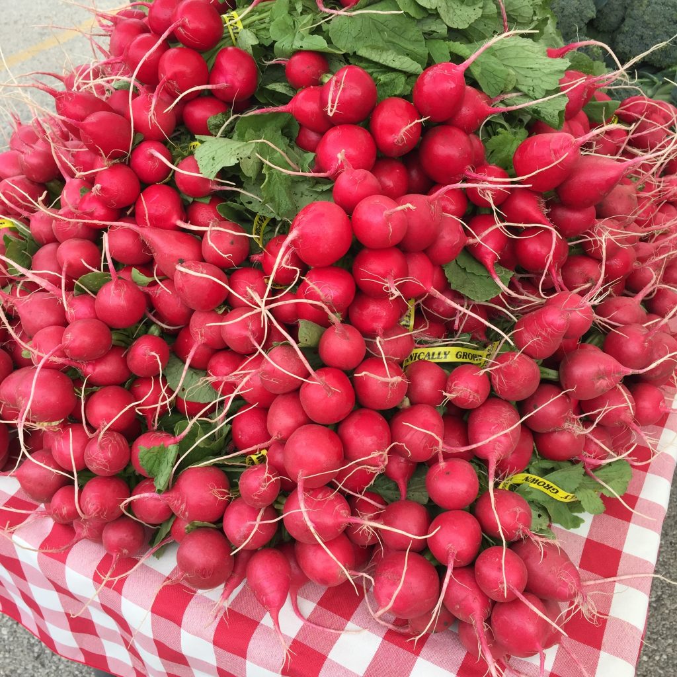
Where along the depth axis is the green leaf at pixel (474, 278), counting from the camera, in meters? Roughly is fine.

Close to 0.47 meters.

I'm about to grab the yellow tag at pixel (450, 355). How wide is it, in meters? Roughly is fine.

Something like 0.01 meters.

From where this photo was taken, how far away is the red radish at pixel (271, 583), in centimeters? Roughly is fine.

Its depth is about 42 centimeters.

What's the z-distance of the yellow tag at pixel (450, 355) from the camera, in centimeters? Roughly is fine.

It's about 47 centimeters away.

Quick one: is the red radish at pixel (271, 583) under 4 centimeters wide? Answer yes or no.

yes

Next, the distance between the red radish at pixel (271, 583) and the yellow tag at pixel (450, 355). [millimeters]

Close to 184 millimeters.

